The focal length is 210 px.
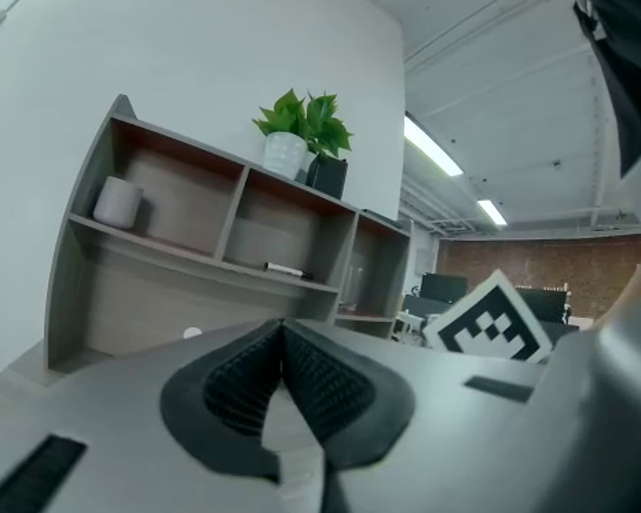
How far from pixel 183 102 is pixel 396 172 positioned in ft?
2.711

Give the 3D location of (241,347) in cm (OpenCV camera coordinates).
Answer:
(-3.1, 3.9, 8.1)

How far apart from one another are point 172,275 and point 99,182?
276 mm

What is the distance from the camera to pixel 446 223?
4758 mm

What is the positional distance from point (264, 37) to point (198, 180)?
592mm

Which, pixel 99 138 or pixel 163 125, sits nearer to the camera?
pixel 99 138

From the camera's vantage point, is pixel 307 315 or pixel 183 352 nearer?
pixel 183 352

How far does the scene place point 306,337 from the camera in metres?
0.097

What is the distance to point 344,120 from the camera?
2.171 ft

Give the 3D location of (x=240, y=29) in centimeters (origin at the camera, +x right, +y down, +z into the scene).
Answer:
(-23.9, -76.9, 41.1)

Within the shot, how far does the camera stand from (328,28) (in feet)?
1.950

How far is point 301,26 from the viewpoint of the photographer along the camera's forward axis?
52.8 centimetres

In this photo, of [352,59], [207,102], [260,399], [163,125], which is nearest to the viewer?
[260,399]

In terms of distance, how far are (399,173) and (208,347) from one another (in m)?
0.938

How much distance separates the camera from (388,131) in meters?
0.794

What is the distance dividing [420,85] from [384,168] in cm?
162.2

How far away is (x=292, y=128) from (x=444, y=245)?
234.75 inches

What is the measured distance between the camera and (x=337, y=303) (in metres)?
0.534

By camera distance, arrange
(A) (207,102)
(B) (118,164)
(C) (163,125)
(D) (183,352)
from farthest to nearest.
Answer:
(A) (207,102) > (C) (163,125) > (B) (118,164) > (D) (183,352)

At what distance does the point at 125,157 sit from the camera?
0.320 m

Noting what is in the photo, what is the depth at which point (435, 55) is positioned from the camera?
116.0 cm

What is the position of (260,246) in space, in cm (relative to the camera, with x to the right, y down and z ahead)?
(-16.1, -2.4, 54.7)

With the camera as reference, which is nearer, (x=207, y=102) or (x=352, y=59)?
(x=207, y=102)
